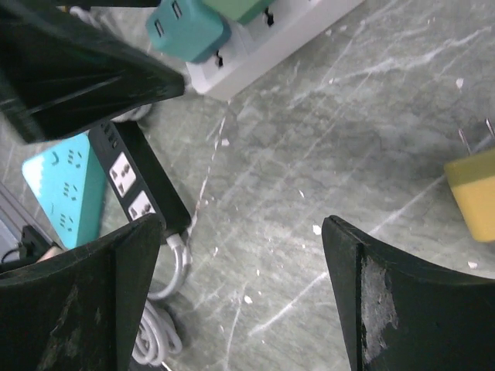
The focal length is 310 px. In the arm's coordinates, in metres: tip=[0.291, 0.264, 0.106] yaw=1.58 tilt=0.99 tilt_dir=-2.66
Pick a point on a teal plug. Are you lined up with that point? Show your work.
Teal plug: at (186, 26)
Spot straight below the gripper: (321, 201)
Gap right in the image ≈ -0.062 m
Gap up in the image ≈ 0.116 m
Image right, in the arm's axes = (cos(yaw), sin(yaw)) = (cos(1.58), sin(1.58)) = (-0.009, 1.000)
Image up, in the arm's axes = (-sin(yaw), cos(yaw)) = (-1.000, -0.009)
Move = gap right · image right + gap up · image up = -0.062 · (-0.009, 1.000) + 0.116 · (-1.000, -0.009) = (-0.115, -0.063) m
Target = tip + move = (0.291, 0.264) + (-0.115, -0.063) = (0.176, 0.201) m
Length of the move = √((-0.115)² + (-0.063)²) = 0.131 m
Lined up (within 0.02 m)? 0.131 ≥ 0.02, so no
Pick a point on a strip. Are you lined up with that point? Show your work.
Strip: at (271, 42)
Spot straight below the gripper: (321, 201)
Gap right in the image ≈ -0.028 m
Gap up in the image ≈ 0.113 m
Image right, in the arm's axes = (cos(yaw), sin(yaw)) = (cos(1.58), sin(1.58)) = (-0.009, 1.000)
Image up, in the arm's axes = (-sin(yaw), cos(yaw)) = (-1.000, -0.009)
Move = gap right · image right + gap up · image up = -0.028 · (-0.009, 1.000) + 0.113 · (-1.000, -0.009) = (-0.113, -0.029) m
Target = tip + move = (0.291, 0.264) + (-0.113, -0.029) = (0.178, 0.235) m
Length of the move = √((-0.113)² + (-0.029)²) = 0.117 m
Lined up (within 0.02 m)? 0.117 ≥ 0.02, so no
